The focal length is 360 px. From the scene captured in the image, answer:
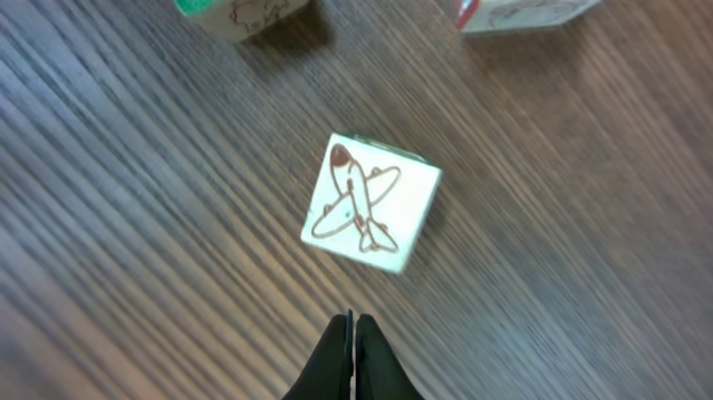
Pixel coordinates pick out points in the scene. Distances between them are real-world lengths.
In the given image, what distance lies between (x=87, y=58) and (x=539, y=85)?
0.492ft

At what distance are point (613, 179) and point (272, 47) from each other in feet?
0.386

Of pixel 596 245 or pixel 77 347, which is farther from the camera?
pixel 77 347

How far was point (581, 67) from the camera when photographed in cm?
11.0

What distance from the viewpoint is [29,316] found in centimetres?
14.5

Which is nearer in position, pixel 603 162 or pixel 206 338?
pixel 603 162

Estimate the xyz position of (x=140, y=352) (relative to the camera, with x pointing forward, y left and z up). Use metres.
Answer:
(0.144, 0.087, -0.062)

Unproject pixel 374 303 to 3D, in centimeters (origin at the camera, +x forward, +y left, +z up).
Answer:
(13.1, -0.6, -3.7)

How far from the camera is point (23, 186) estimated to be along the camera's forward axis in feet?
0.438

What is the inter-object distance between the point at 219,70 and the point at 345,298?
90 millimetres

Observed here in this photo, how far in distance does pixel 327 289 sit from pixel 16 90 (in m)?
0.131

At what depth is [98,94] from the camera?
12.4 centimetres

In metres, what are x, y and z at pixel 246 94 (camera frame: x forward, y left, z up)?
(0.120, 0.037, 0.035)

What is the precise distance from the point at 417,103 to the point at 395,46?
1.9 centimetres

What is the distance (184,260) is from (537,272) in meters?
0.127

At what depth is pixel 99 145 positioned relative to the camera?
5.04 inches

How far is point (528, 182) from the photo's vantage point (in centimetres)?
11.8

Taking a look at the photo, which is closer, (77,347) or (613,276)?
(613,276)

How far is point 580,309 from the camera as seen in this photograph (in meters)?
0.125

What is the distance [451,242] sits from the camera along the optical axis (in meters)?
0.124

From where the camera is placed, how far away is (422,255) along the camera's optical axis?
126 mm
